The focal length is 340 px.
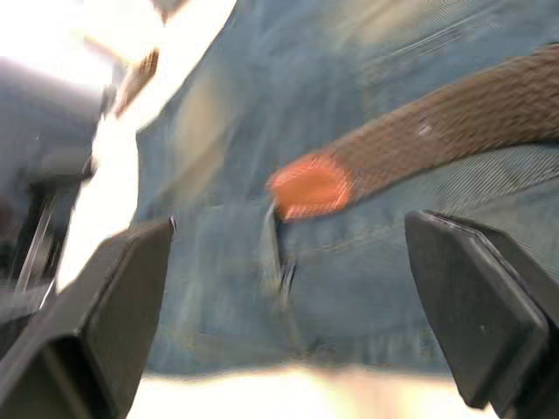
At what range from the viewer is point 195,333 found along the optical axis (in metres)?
0.26

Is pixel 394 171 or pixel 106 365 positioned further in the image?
pixel 394 171

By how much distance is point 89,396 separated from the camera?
62 millimetres

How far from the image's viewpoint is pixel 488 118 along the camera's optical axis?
15.6cm

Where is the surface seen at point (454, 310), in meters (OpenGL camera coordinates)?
(0.039, -0.023, -0.076)

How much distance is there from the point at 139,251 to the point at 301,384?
0.16 metres

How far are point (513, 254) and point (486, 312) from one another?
0.043ft

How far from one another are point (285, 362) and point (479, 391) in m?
0.14

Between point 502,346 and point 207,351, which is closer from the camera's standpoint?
point 502,346

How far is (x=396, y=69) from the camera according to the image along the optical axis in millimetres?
224

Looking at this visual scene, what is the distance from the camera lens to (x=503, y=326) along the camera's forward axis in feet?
0.20

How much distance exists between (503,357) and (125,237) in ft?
0.26

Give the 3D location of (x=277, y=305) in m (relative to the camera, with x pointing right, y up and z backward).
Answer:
(-0.001, -0.063, -0.218)

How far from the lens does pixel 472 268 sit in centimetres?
6.8

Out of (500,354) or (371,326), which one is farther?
(371,326)

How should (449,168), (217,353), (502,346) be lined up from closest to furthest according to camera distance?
(502,346) < (449,168) < (217,353)

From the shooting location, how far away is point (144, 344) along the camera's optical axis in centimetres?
8.1

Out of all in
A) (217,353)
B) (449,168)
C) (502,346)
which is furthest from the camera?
(217,353)

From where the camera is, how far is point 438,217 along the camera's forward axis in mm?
89

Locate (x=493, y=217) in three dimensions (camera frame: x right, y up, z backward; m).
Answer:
(0.095, -0.005, -0.149)

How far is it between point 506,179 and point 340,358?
12.2 centimetres

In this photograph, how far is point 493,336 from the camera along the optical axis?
0.06m

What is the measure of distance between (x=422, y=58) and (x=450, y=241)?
0.18 meters
